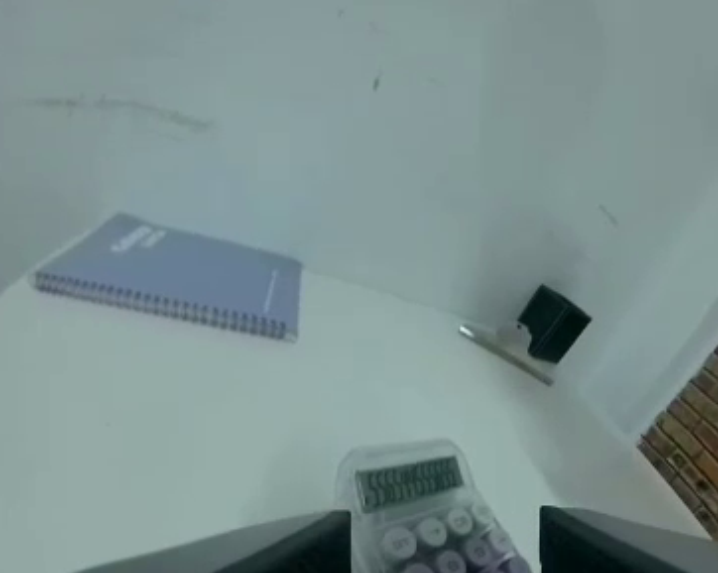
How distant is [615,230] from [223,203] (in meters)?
0.715

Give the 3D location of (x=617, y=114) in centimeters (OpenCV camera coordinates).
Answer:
(42.4, -35.0, 40.2)

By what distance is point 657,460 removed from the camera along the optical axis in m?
0.549

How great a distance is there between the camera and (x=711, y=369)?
1.627ft

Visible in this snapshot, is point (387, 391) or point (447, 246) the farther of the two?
point (447, 246)

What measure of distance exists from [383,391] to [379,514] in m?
0.146

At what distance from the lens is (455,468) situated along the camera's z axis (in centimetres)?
16.1

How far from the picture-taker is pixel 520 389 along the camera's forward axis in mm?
368

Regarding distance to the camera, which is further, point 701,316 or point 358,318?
point 701,316

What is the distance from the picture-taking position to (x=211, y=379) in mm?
216

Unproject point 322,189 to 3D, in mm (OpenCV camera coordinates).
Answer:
(-51, -131, 426)

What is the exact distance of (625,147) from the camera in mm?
430

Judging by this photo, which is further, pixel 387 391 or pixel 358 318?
pixel 358 318

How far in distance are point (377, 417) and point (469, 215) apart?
0.354m

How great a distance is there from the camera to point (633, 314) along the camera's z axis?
24.65 inches

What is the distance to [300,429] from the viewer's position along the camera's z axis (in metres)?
0.200

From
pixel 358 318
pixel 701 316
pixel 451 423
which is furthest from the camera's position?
pixel 701 316

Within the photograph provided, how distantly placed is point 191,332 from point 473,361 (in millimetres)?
340

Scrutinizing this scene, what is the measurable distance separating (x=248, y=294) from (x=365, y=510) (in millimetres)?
251

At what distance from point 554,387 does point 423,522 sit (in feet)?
1.407

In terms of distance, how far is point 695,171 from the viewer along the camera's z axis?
457 mm

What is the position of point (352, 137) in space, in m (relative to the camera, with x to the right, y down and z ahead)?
(-0.015, -0.195, 0.403)

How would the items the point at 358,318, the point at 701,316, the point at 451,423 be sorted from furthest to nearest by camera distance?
the point at 701,316 → the point at 358,318 → the point at 451,423
